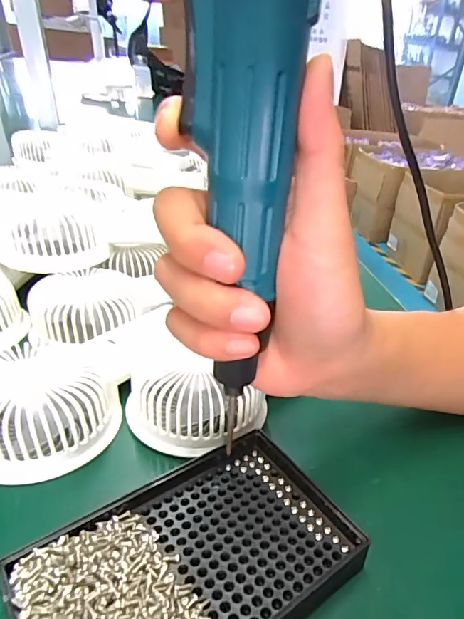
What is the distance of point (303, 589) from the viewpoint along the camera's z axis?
170 mm

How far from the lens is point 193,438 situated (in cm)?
24.9

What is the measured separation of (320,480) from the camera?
0.24 metres

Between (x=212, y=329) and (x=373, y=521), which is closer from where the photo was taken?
(x=212, y=329)

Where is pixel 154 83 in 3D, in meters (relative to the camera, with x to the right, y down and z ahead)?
(-0.232, -0.701, 1.544)

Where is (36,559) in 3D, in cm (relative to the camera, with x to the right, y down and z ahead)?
(-8.1, 10.6, 17.6)

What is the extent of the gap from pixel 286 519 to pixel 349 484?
0.06 m

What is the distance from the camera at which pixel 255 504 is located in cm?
20.7

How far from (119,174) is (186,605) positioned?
1.564ft

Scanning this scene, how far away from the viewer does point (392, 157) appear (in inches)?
102.54

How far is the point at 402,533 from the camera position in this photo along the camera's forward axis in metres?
0.20

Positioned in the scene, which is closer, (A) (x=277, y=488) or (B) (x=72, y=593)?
(B) (x=72, y=593)

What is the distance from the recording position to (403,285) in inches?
100.85

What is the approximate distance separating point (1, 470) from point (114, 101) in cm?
137.0

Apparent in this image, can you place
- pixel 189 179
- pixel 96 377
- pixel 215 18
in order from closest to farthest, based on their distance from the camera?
pixel 215 18 → pixel 96 377 → pixel 189 179

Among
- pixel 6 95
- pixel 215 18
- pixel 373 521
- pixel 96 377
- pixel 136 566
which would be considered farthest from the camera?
pixel 6 95

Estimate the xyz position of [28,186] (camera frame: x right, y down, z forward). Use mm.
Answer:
(-226, -132, 549)

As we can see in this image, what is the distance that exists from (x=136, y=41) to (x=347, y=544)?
5.332 feet

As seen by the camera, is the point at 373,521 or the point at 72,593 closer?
the point at 72,593

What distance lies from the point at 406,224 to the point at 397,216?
9.7 cm

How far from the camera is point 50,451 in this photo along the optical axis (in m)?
0.24

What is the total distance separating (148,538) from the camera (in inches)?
7.54

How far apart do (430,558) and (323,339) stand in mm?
128
